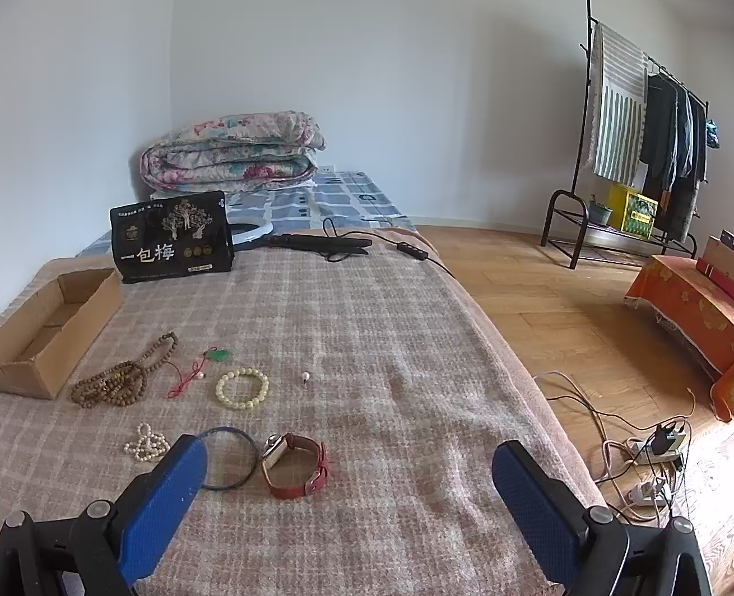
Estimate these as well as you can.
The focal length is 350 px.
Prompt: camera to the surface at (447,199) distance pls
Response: I'd estimate 1943 mm.

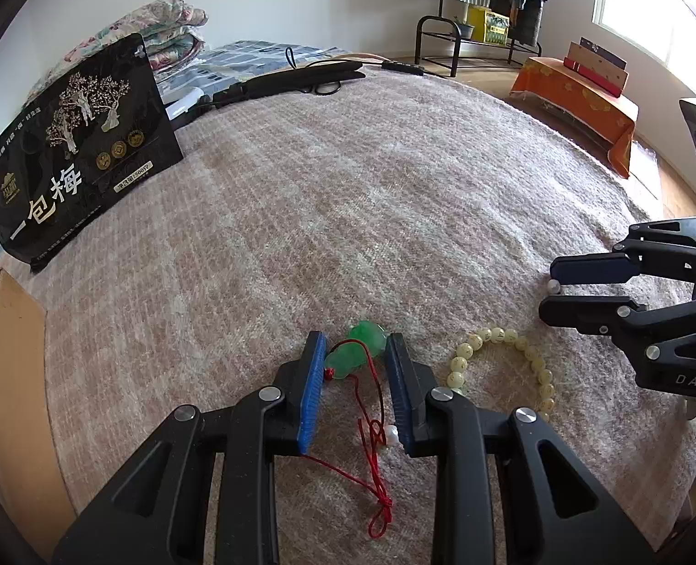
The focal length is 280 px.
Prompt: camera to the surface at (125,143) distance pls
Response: I'd estimate 176 mm.

